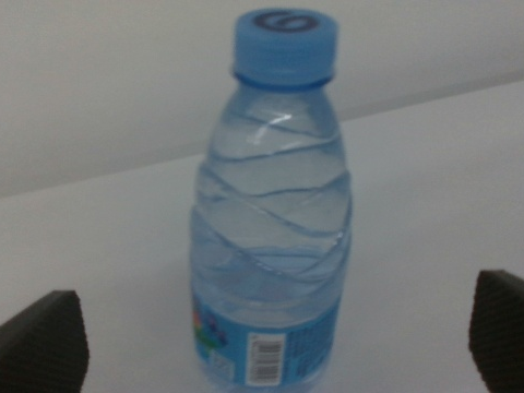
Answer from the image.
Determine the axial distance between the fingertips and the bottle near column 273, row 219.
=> About 58 mm
